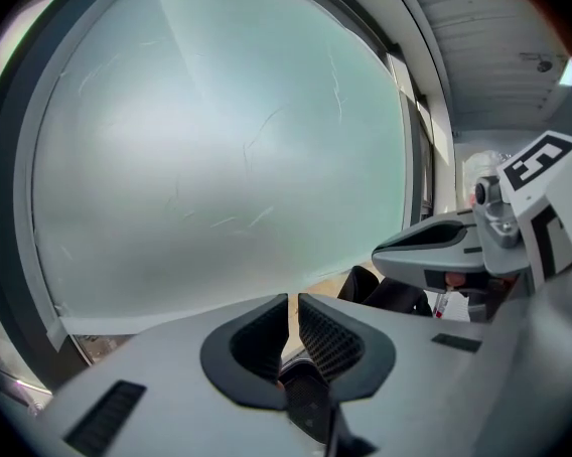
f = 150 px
Input: What is the distance between the surface at x=253, y=260 and the surface at x=387, y=210, measured point to point? Use inches. Answer in a sentence.
Output: The surface at x=253, y=260 and the surface at x=387, y=210 sit about 29.6 in from each other.
Input: For the surface at x=253, y=260 and the surface at x=426, y=168, whose distance to the camera is larger? Answer in a sentence.
Output: Depth comparison of the surface at x=253, y=260 and the surface at x=426, y=168: the farther is the surface at x=426, y=168.
Input: Is the surface at x=300, y=255 more remote from the camera than the surface at x=179, y=148? Write 1 for yes and 0 for no.
Output: 1
Input: Between the surface at x=387, y=210 and the surface at x=275, y=97, which is nearer the lens? Answer in a sentence.
Output: Checking the surface at x=275, y=97 against the surface at x=387, y=210, the one with less depth is the surface at x=275, y=97.
Input: What's the distance to the surface at x=400, y=123 from the camera position? Use inches. Answer in a sentence.
Output: Seen from the camera, the surface at x=400, y=123 lies at a depth of 29.6 in.
Input: Estimate, in the real 3D scene, the distance from the surface at x=300, y=255 to the surface at x=179, y=148. Use inches. Answer in a sentence.
Output: The estimated distance from the surface at x=179, y=148 to the surface at x=300, y=255 is 15.0 in.
